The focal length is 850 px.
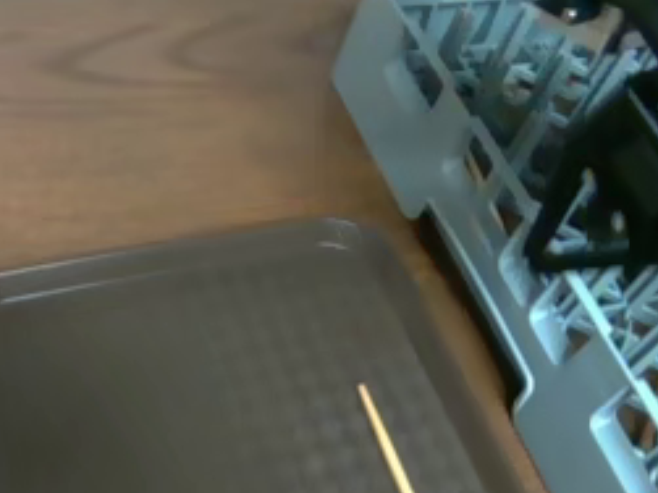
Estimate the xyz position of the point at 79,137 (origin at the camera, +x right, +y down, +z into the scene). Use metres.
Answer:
(-0.176, -0.077, 0.588)

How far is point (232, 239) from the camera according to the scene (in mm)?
561

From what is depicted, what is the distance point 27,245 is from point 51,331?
0.07 meters

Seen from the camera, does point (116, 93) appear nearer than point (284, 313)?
No

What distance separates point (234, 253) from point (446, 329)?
14.6 cm

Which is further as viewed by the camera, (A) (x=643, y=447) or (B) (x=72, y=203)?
(B) (x=72, y=203)

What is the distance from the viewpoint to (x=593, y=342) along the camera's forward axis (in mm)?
472

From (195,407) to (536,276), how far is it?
213 mm

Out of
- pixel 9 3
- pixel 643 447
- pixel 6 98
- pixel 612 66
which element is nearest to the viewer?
pixel 643 447

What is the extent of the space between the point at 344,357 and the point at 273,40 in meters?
0.30

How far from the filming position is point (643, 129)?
329 millimetres

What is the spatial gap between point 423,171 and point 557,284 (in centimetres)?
13.6

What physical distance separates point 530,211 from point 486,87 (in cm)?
21.4

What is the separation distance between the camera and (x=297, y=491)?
46.8 centimetres

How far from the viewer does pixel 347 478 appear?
48.0 cm

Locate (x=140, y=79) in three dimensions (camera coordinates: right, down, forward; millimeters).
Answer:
(-144, -125, 638)

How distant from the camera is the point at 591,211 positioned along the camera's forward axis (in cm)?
39.1

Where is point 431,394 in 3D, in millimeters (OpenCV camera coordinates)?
(60, 91, 530)

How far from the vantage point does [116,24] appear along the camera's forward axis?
2.199 ft

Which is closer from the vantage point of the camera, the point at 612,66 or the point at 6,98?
the point at 6,98

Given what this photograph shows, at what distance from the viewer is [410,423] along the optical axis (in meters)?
0.51

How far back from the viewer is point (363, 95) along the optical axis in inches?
25.70

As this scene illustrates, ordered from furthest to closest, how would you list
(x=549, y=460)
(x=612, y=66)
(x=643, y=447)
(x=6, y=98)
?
1. (x=612, y=66)
2. (x=6, y=98)
3. (x=549, y=460)
4. (x=643, y=447)
